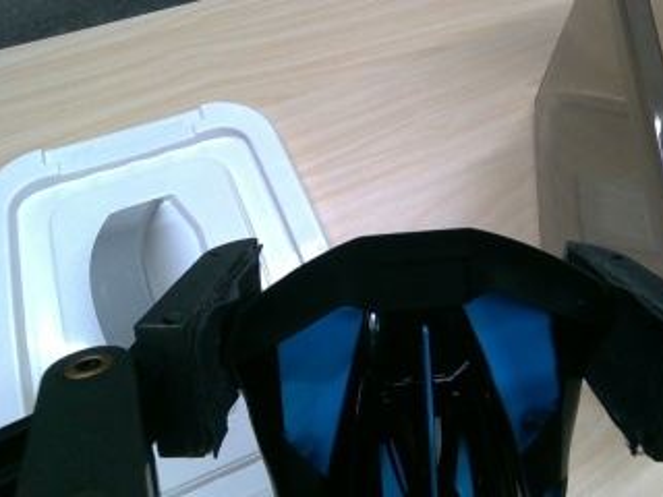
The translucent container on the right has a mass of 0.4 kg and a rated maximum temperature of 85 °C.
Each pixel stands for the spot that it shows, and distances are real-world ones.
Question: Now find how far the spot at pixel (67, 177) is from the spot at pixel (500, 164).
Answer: 10.3 inches

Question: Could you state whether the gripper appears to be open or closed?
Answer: It cannot be determined with certainty from this view whether the gripper is open or closed.

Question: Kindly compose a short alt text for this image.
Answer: A black and blue gripper is seen above a light wooden surface with a white plastic item and a translucent container.

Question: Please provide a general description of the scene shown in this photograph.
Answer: The photograph shows a light wood-grain surface viewed from above, with a white plastic item with a rounded corner and a curved grey piece on the left and part of a translucent brownish container on the right. A black mechanism with blue parts occupies the lower foreground.

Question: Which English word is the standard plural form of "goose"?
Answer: Geese

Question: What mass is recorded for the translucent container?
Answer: 0.4 kg

